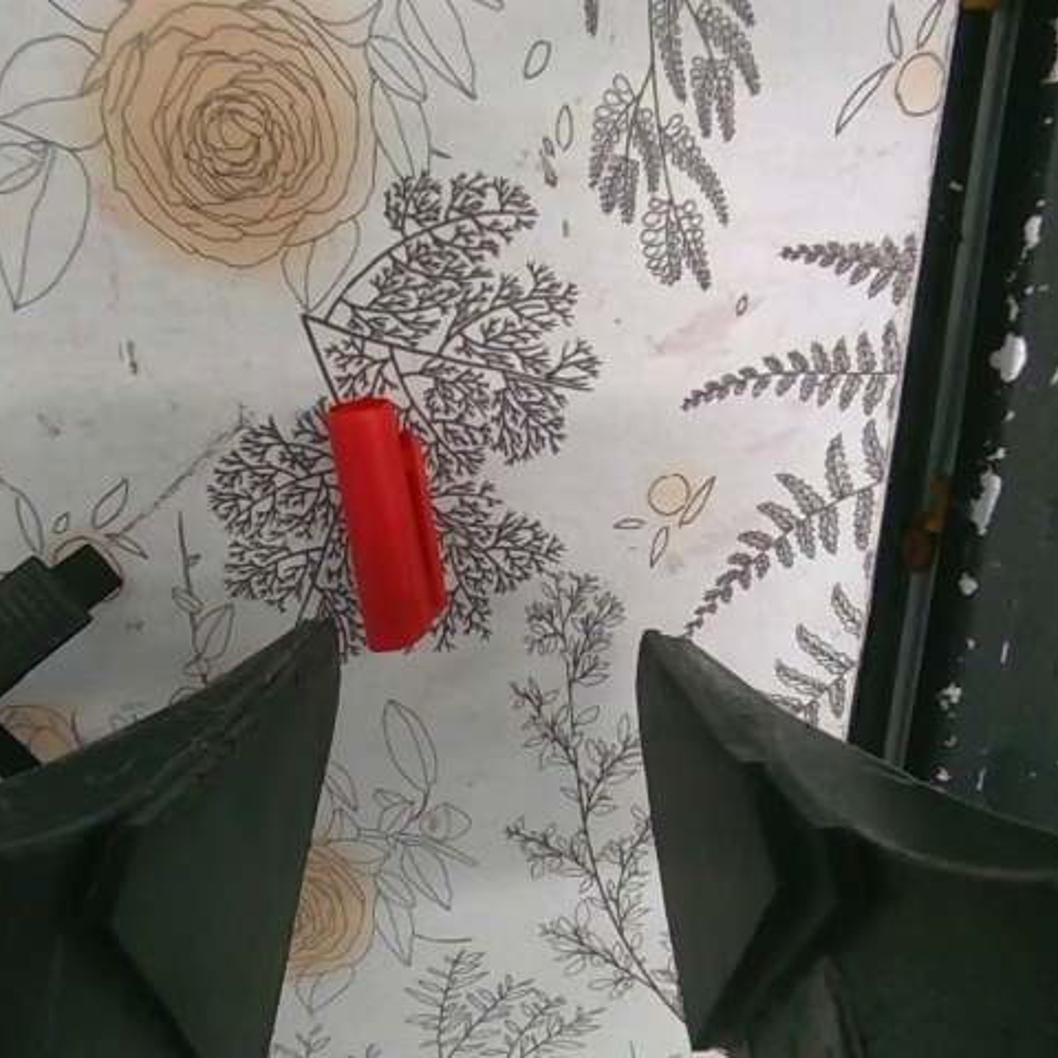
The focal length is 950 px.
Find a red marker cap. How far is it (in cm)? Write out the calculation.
Pixel: (375, 450)
Edge pixels: (368, 400), (411, 643)
Apparent size = sqrt((411 - 368)**2 + (643 - 400)**2) = 247 px
Real size ~ 4.2 cm
Distance from the camera = focal length * real size / apparent size = 950 * 4.2 / 247 = 16.2 cm
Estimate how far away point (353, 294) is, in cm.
15.1
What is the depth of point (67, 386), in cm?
15.5
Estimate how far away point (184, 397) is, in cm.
15.6
